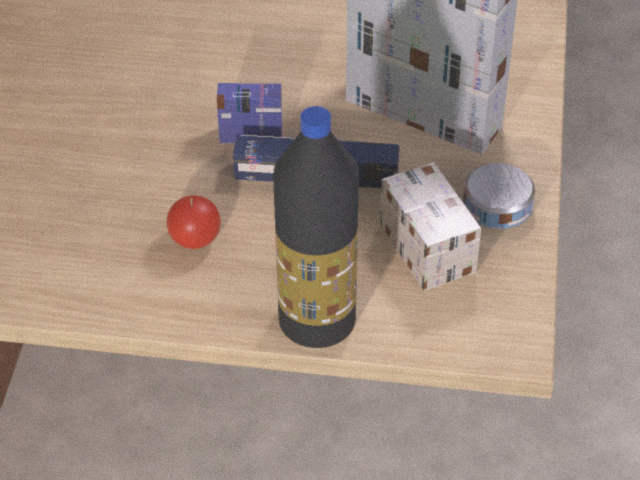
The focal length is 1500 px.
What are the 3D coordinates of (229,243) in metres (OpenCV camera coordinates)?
(-0.108, 0.004, 1.778)

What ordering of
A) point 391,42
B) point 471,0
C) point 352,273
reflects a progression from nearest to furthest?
point 352,273, point 471,0, point 391,42

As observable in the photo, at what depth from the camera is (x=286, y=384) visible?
2.617m

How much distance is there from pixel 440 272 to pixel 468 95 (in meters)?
0.242

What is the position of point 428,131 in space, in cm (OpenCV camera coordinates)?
(13.8, -13.8, 190.1)

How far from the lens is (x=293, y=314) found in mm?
1639

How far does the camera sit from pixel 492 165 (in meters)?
1.815

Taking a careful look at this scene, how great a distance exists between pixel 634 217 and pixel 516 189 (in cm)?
115.9

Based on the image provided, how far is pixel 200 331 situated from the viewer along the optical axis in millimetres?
1687

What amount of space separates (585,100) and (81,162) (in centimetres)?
151.6

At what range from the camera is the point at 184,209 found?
1736 millimetres

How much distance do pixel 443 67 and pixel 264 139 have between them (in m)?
0.235

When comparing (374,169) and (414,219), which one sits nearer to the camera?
(414,219)

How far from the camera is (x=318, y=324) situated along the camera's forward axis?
1639mm

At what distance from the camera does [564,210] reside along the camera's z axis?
9.508 ft

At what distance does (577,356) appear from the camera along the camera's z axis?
104.58 inches

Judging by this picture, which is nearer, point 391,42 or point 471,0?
point 471,0
